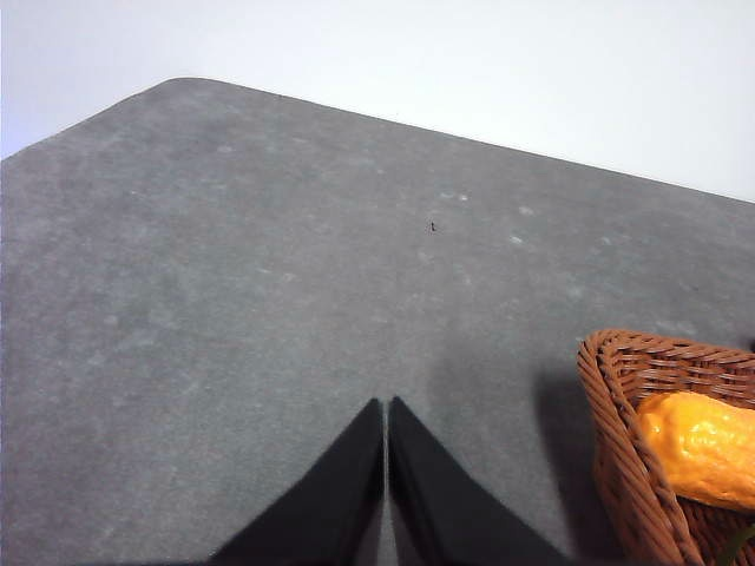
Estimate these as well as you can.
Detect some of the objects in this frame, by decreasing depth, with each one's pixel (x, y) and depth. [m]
- brown wicker basket: [617, 368], 0.273 m
- orange pumpkin: [704, 445], 0.234 m

